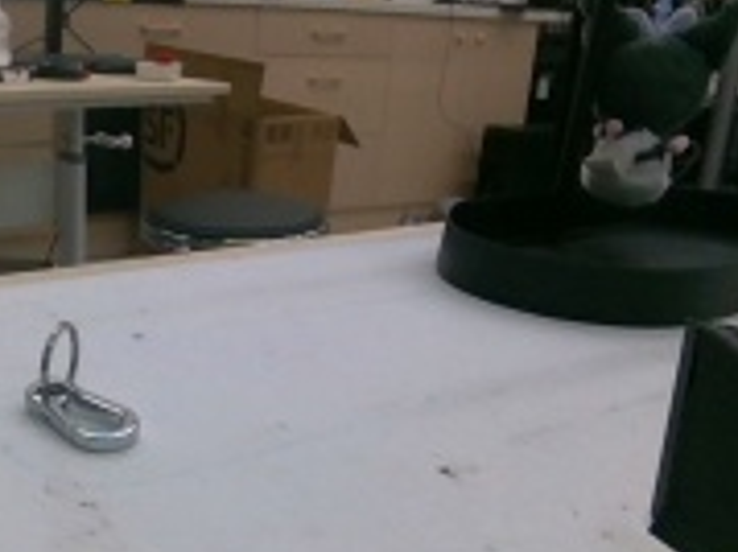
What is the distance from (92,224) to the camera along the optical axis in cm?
257.2

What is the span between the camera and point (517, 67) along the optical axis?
3.646m

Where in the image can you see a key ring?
[80,414]

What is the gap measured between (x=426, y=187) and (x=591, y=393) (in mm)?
3162

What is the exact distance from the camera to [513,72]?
11.938 feet

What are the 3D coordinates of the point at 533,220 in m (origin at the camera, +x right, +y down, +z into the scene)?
(0.103, -0.036, 0.624)

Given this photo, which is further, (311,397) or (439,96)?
(439,96)

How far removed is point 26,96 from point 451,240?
124.1cm

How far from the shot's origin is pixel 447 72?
3434 millimetres

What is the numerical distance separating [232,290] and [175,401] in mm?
146

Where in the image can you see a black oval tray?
[645, 261]

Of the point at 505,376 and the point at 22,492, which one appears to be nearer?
the point at 22,492

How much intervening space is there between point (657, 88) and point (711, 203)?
0.145 m

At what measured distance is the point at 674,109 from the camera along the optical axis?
591 millimetres

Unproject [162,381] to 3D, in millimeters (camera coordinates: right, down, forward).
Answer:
(-81, 41, 341)

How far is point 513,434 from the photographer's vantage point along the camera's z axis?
332 mm

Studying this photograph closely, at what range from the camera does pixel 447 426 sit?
330 millimetres

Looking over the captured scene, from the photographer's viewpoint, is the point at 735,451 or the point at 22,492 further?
the point at 22,492

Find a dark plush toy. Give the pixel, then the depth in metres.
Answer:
[641, 100], 0.591 metres

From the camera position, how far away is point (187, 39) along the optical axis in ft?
8.984
